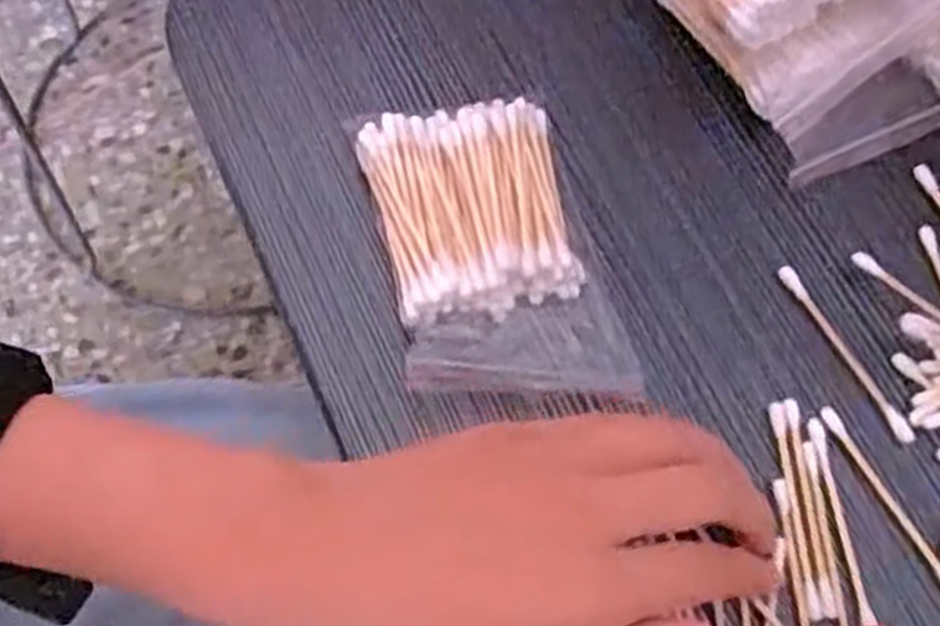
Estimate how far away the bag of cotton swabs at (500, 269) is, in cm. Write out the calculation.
Edges: (468, 106), (533, 399)
True size ≈ 10.4 cm
Size in pixels = √((533 − 468)² + (399 − 106)²) = 300 px
Focal length ≈ 1060 px
Distance from the camera = focal length × true size / size in pixels = 1060 × 10.4 / 300 = 36.7 cm
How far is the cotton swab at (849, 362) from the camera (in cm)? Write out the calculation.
Edges: (780, 268), (912, 443)
True size ≈ 7.5 cm
Size in pixels = √((912 − 780)² + (443 − 268)²) = 219 px
Distance from the camera = focal length × true size / size in pixels = 1060 × 7.5 / 219 = 36.3 cm
